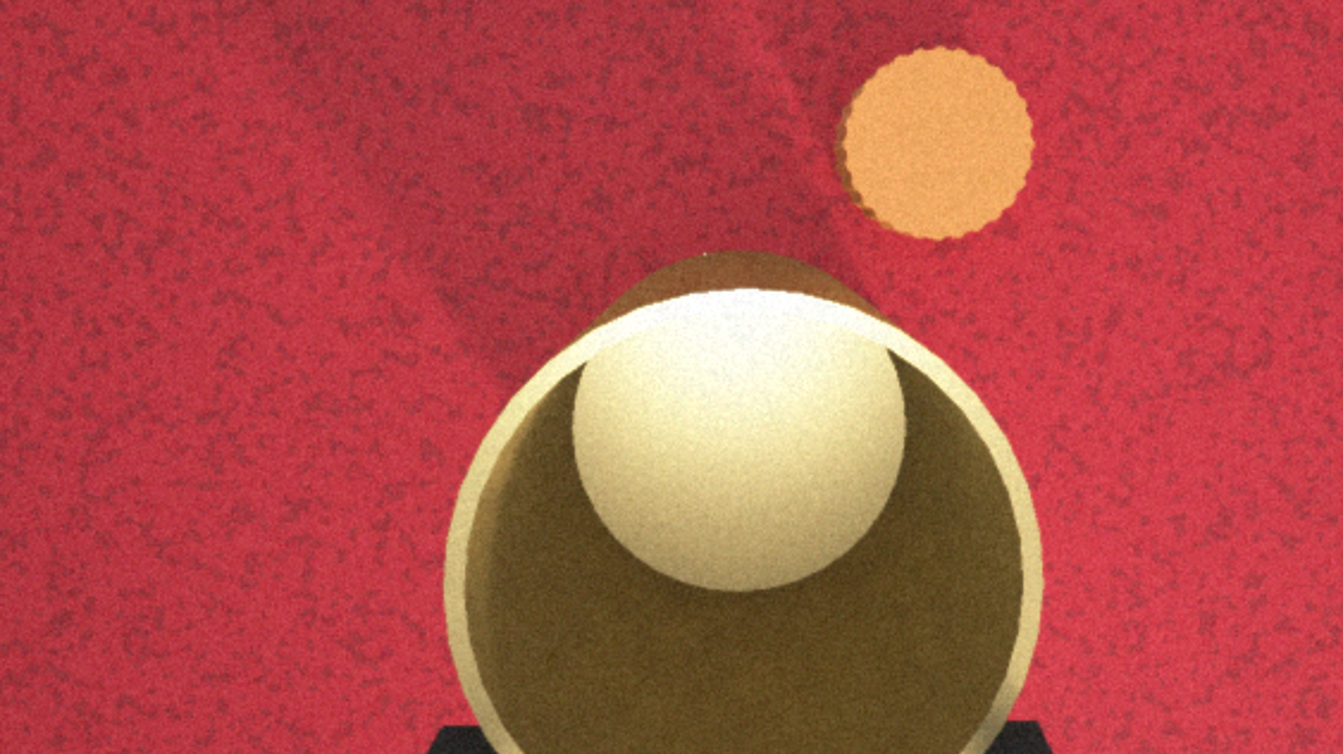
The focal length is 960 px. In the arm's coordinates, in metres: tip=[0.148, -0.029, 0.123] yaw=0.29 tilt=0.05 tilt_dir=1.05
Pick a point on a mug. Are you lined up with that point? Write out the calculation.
Mug: pixel (743, 561)
Spot straight below the gripper: (736, 543)
Error right in the picture ≈ 0.002 m
Error up in the picture ≈ -0.005 m
Picture right, in the arm's axes = (cos(yaw), sin(yaw)) = (cos(0.29), sin(0.29)) = (0.958, 0.286)
Picture up, in the arm's axes = (-sin(yaw), cos(yaw)) = (-0.286, 0.958)
Move = error right × picture right + error up × picture up = 0.002 × (0.958, 0.286) + (-0.005) × (-0.286, 0.958) = (0.003, -0.004) m
New position = tip + move = (0.148, -0.029) + (0.003, -0.004) = (0.151, -0.033) m
Length of the move = √(0.003² + (-0.004)²) = 0.005 m
Lined up (within 0.02 m)? 0.005 < 0.02, so yes
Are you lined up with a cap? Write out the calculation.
Cap: pixel (933, 144)
Spot straight below the gripper: (736, 543)
Error right in the picture ≈ 0.047 m
Error up in the picture ≈ 0.099 m
Picture right, in the arm's axes = (cos(yaw), sin(yaw)) = (cos(0.29), sin(0.29)) = (0.958, 0.286)
Picture up, in the arm's axes = (-sin(yaw), cos(yaw)) = (-0.286, 0.958)
Move = error right × picture right + error up × picture up = 0.047 × (0.958, 0.286) + 0.099 × (-0.286, 0.958) = (0.017, 0.108) m
New position = tip + move = (0.148, -0.029) + (0.017, 0.108) = (0.165, 0.079) m
Length of the move = √(0.017² + 0.108²) = 0.109 m
Lined up (within 0.02 m)? 0.109 ≥ 0.02, so no
